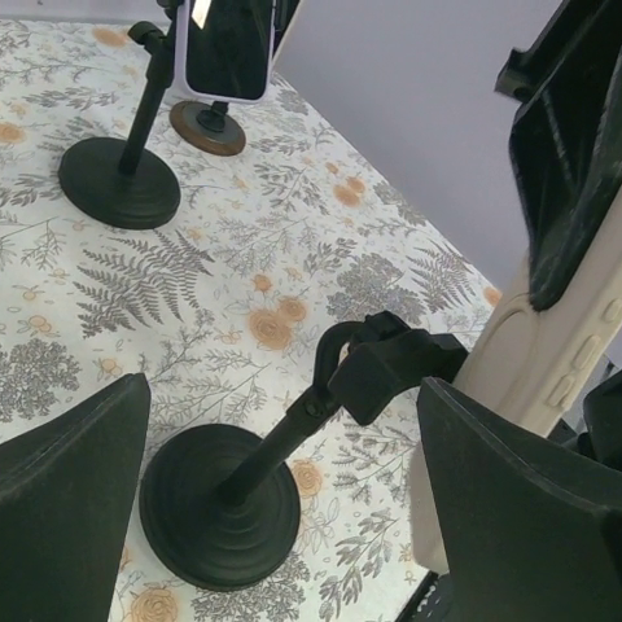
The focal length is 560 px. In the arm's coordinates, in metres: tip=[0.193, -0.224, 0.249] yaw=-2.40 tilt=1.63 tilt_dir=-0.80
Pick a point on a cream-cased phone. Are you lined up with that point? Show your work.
Cream-cased phone: pixel (537, 350)
Where the gripper would land if lowered vertically: (97, 619)
Gap right in the image ≈ 0.079 m
Gap up in the image ≈ 0.027 m
Image right, in the arm's axes = (cos(yaw), sin(yaw)) = (cos(-2.40), sin(-2.40)) = (-0.737, -0.675)
Image up, in the arm's axes = (-sin(yaw), cos(yaw)) = (0.675, -0.737)
Move = gap right × image right + gap up × image up = 0.079 × (-0.737, -0.675) + 0.027 × (0.675, -0.737) = (-0.040, -0.073) m
New position = tip + move = (0.193, -0.224) + (-0.040, -0.073) = (0.153, -0.297) m
Distance to move = √((-0.040)² + (-0.073)²) = 0.083 m
Lined up (within 0.02 m)? 0.083 ≥ 0.02, so no
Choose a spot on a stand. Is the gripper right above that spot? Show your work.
Stand: pixel (217, 493)
Where the gripper would land if lowered vertically: (97, 619)
Gap right in the image ≈ 0.056 m
Gap up in the image ≈ 0.082 m
Image right, in the arm's axes = (cos(yaw), sin(yaw)) = (cos(-2.40), sin(-2.40)) = (-0.737, -0.675)
Image up, in the arm's axes = (-sin(yaw), cos(yaw)) = (0.675, -0.737)
Move = gap right × image right + gap up × image up = 0.056 × (-0.737, -0.675) + 0.082 × (0.675, -0.737) = (0.014, -0.098) m
New position = tip + move = (0.193, -0.224) + (0.014, -0.098) = (0.207, -0.322) m
Distance to move = √(0.014² + (-0.098)²) = 0.099 m
Lined up (within 0.02 m)? 0.099 ≥ 0.02, so no
